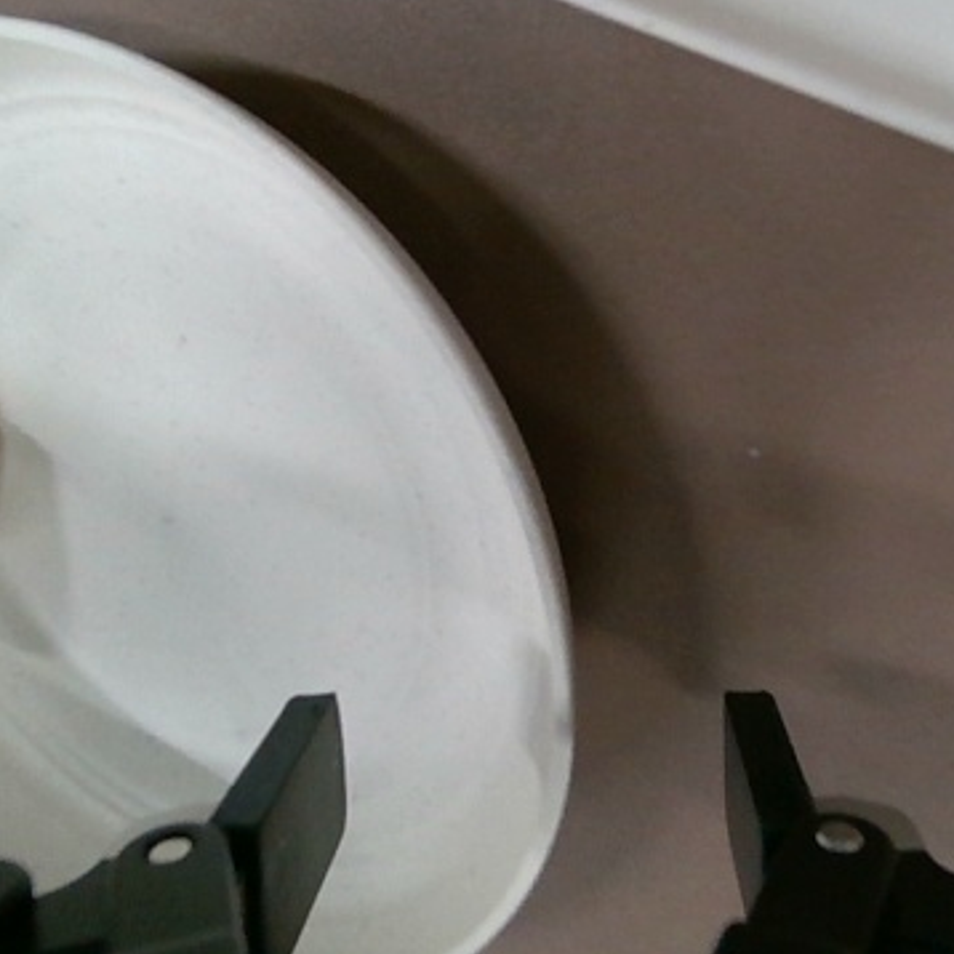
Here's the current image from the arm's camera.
The lateral offset of the plate located at column 267, row 494 from the gripper fingertips is 5.2 centimeters left.
In end-effector coordinates, the vertical delta from the gripper's pointing axis to the plate located at column 267, row 494 is 3.0 centimeters up.
Projected onto the approach axis, the distance from the fingertips to the plate located at column 267, row 494 comes to 3.9 centimeters.
